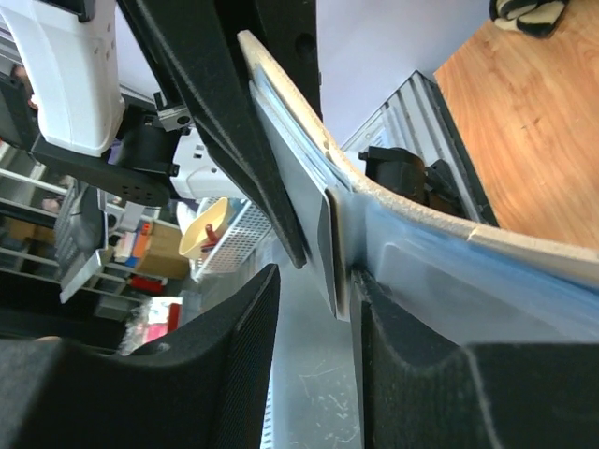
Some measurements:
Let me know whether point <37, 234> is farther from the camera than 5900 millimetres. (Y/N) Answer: N
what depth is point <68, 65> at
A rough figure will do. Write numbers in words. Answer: Two hundred eighty-four millimetres
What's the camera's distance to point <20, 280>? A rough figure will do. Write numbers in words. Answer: Four thousand eighty-five millimetres
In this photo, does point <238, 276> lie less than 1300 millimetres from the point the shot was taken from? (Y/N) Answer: Y
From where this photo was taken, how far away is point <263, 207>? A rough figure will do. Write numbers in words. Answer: One hundred seventy-eight millimetres
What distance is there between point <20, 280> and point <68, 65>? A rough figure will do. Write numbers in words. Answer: Four thousand six hundred eleven millimetres
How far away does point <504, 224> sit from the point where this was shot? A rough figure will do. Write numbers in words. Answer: Four hundred twenty-six millimetres
